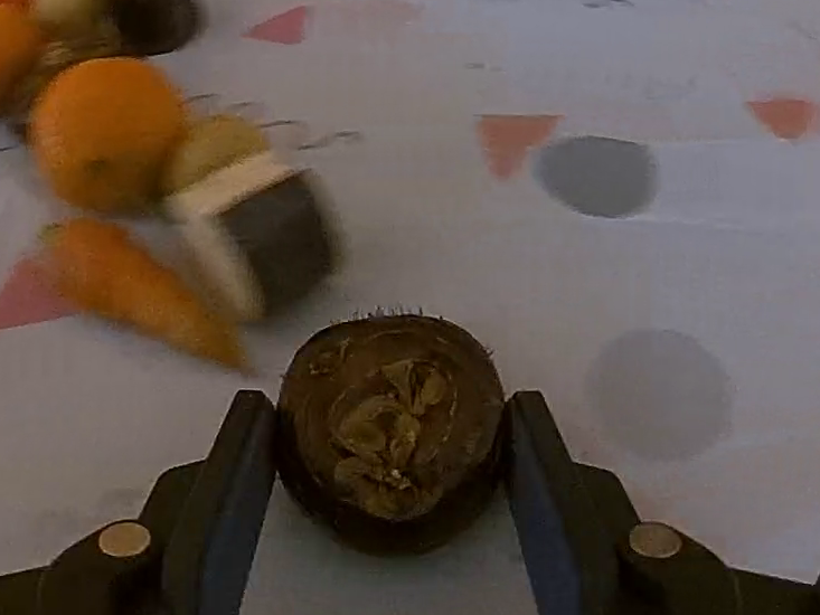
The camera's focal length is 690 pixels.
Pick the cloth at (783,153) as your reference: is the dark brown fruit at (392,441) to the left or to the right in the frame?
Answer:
left
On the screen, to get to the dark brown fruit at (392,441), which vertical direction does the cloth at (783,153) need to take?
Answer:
down
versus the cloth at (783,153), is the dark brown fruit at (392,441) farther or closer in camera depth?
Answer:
closer
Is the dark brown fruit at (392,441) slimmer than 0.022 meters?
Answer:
no
